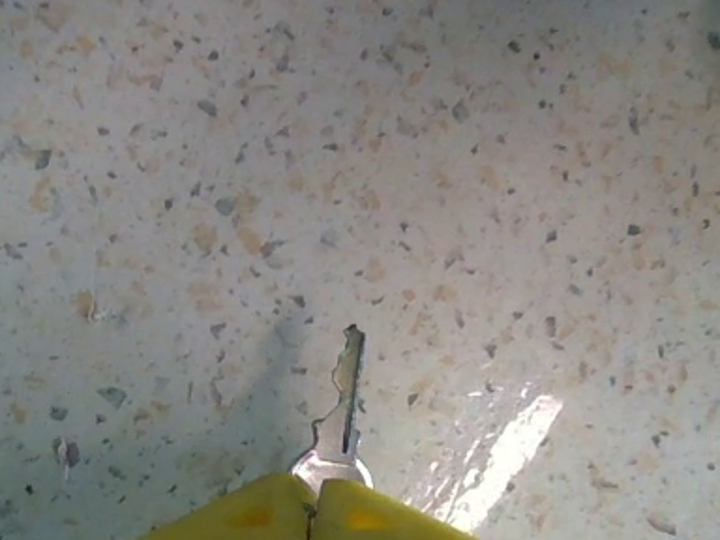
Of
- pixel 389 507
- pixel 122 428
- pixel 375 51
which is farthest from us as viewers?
pixel 375 51

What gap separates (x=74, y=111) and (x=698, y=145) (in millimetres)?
117

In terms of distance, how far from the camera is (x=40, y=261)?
10.2 cm

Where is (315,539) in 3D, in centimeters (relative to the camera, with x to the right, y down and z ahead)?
(-0.5, 2.8, 7.5)

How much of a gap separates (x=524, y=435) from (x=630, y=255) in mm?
40

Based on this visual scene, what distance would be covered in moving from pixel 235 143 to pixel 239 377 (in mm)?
37

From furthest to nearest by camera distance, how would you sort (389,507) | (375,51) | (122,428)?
(375,51)
(122,428)
(389,507)

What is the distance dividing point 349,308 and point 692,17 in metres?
0.096

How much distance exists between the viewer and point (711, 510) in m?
0.137

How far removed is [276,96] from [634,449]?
3.44 inches

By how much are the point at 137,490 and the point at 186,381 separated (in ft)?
0.055

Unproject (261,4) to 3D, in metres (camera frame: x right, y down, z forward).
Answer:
(-0.016, -0.044, 0.119)

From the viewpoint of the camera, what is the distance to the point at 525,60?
13.6 centimetres

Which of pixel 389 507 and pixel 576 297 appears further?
pixel 576 297

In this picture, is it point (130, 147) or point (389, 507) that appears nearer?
point (389, 507)

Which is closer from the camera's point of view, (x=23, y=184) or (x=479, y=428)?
(x=23, y=184)

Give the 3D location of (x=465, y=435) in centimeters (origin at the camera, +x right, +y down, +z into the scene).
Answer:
(1.7, 2.7, 12.2)

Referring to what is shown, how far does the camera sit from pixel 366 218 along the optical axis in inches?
4.74

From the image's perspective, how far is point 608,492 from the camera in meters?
0.130

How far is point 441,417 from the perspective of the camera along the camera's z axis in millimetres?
121

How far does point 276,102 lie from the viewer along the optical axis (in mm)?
118

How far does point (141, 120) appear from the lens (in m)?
0.109

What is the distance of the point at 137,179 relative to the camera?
0.108 m
